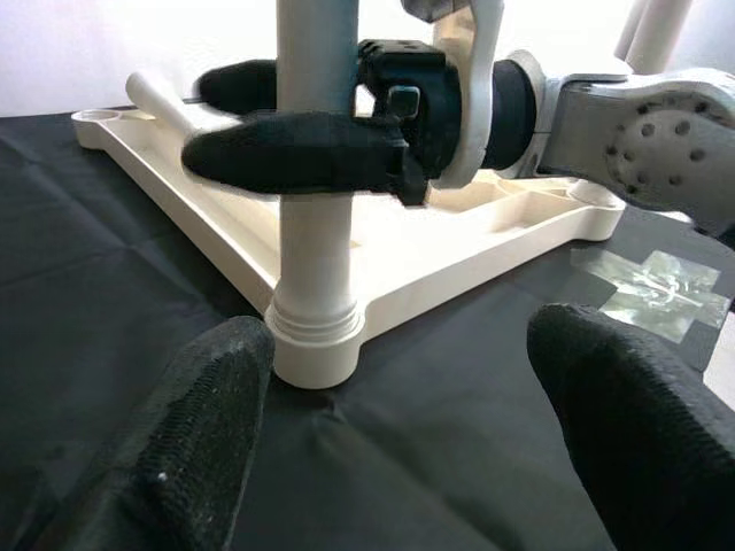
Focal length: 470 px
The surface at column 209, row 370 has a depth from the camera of 7.3 cm.
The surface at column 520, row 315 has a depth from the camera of 33.0 cm.
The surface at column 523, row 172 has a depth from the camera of 21.7 cm.
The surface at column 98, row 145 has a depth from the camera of 50.6 cm.
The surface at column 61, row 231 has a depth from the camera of 36.1 cm.
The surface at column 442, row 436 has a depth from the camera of 23.0 cm.
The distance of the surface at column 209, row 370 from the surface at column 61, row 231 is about 36.3 cm.
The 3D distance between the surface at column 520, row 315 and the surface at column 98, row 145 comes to 47.4 cm.
